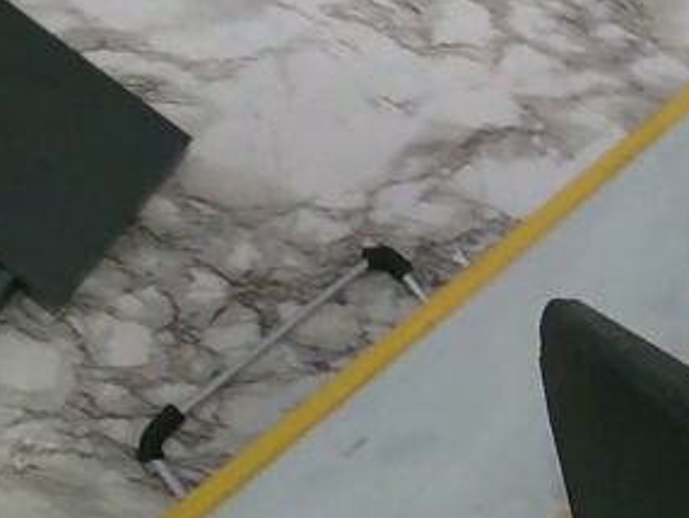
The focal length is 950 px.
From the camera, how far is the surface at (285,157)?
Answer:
46.9 centimeters, roughly.
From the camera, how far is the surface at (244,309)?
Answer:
44.1 centimeters, roughly.
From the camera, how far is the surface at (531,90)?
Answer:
52.5 centimeters, roughly.
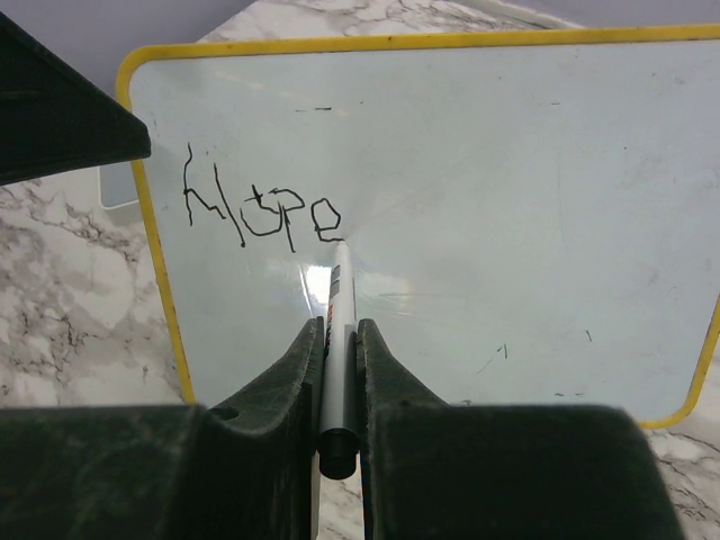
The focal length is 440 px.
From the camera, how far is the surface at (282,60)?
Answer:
18.7 centimeters, roughly.
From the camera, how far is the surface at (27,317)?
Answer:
33.4 centimeters, roughly.
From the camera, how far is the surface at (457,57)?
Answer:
18.4 centimeters, roughly.
